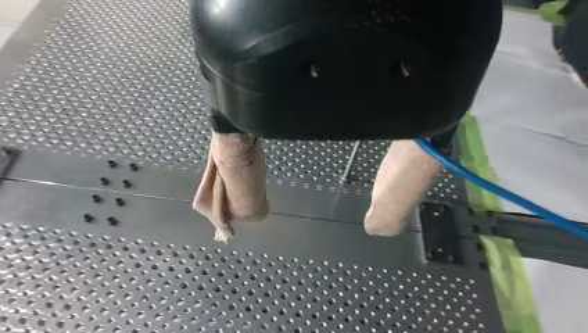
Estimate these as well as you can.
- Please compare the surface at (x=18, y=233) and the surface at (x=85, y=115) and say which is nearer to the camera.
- The surface at (x=18, y=233)
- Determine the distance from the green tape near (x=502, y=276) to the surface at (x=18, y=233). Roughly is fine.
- Around 625 mm
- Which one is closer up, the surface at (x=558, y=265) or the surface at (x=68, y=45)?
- The surface at (x=558, y=265)
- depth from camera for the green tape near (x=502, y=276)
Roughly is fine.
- Around 574 mm
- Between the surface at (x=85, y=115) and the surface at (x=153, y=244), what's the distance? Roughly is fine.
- Around 254 mm
